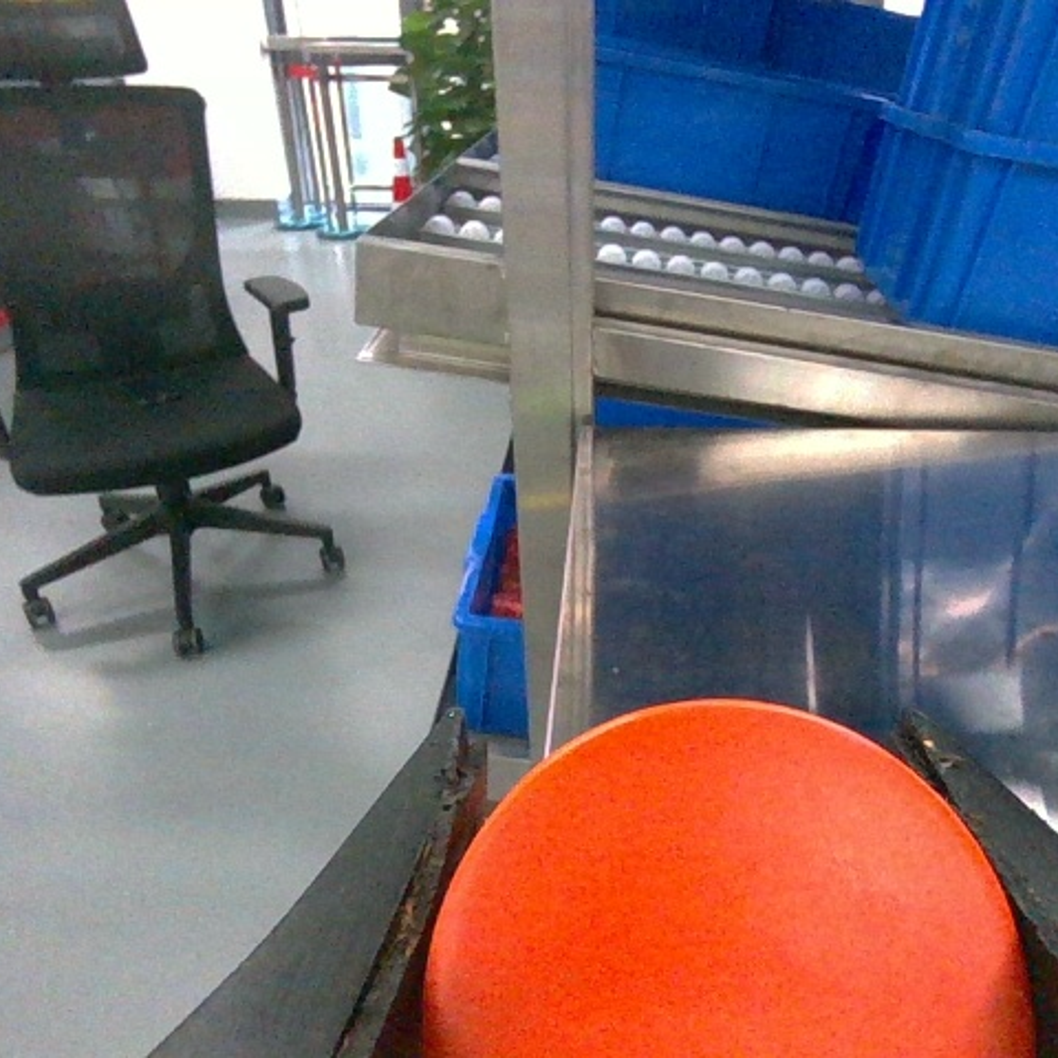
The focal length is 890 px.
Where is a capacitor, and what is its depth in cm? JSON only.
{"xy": [732, 893], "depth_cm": 6.5}
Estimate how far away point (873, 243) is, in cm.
96.3
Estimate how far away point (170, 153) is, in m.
1.723
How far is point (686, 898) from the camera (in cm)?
6.5
